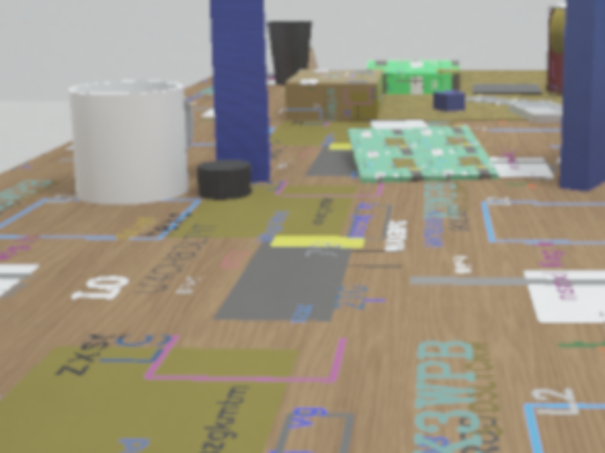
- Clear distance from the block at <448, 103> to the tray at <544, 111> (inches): 2 inches
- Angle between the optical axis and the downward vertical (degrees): 75 deg
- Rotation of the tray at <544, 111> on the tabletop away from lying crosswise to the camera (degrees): 85 deg
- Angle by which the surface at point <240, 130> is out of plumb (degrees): 0 deg
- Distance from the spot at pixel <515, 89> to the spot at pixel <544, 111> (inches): 9 inches
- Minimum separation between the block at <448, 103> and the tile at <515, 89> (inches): 6 inches
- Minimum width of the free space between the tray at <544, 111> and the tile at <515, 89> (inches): 6 inches
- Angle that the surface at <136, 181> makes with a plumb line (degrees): 0 deg
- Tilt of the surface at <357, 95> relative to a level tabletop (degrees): 90 deg
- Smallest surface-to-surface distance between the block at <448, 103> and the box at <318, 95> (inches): 3 inches
